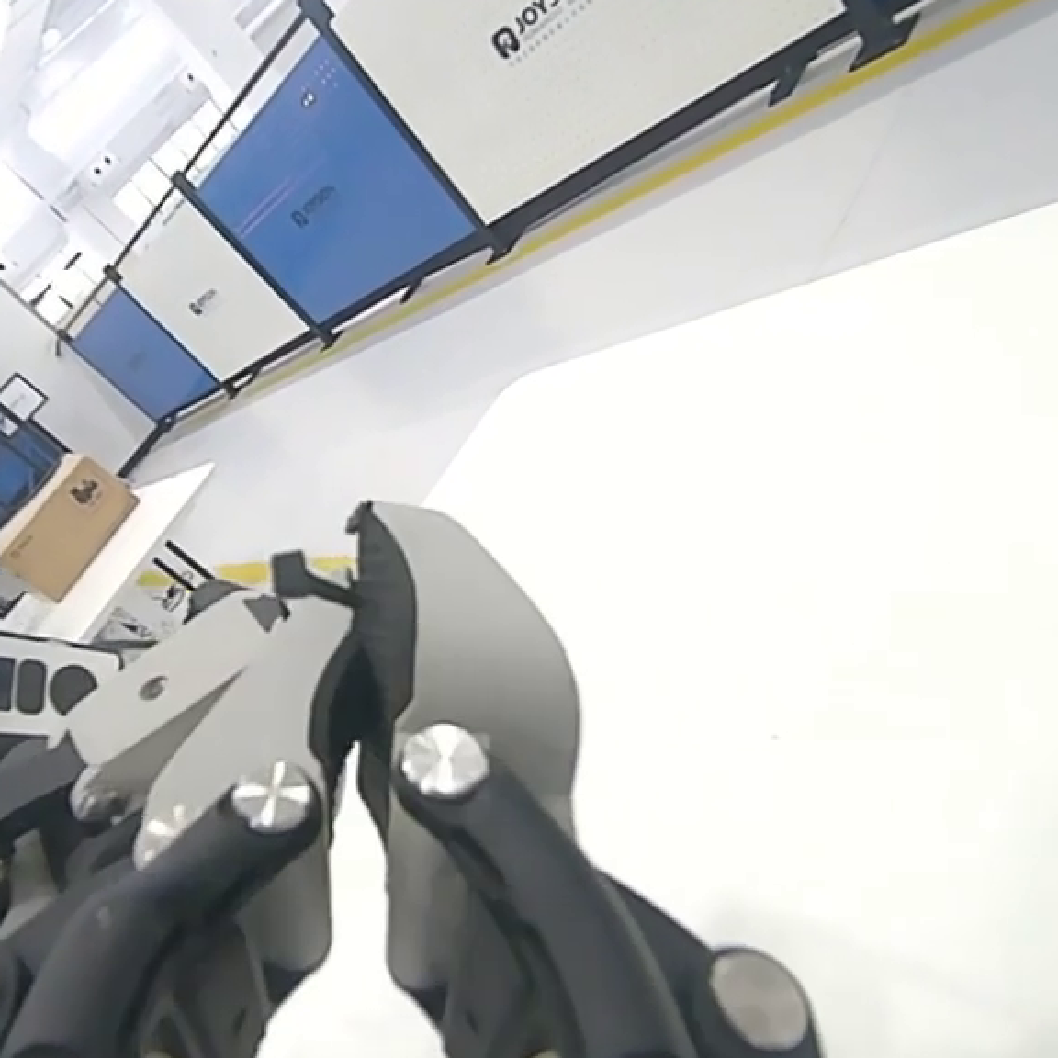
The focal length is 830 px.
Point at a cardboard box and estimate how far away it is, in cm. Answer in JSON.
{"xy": [46, 544], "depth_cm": 177.2}
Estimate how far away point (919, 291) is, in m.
0.421
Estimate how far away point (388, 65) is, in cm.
275.8
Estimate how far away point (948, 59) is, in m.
1.848
